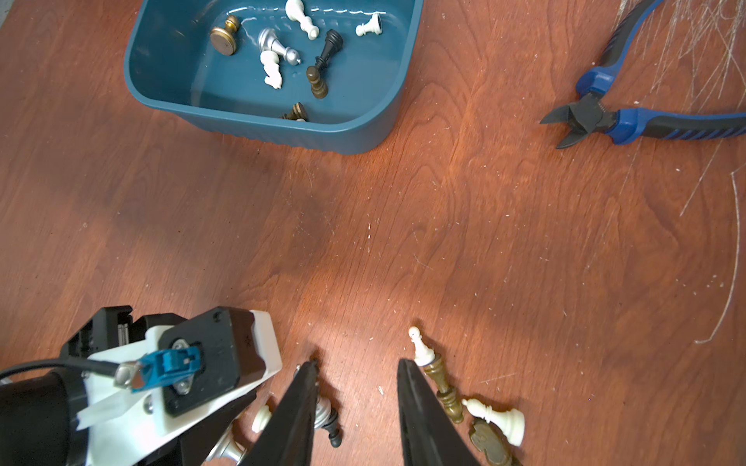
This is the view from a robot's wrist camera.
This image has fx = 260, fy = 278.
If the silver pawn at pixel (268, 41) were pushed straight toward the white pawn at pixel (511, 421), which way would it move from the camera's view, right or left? right
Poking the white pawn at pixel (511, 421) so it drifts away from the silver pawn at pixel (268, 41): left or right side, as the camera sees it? left
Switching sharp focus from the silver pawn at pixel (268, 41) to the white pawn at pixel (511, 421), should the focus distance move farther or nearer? nearer
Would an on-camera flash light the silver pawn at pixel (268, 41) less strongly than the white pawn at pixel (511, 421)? yes
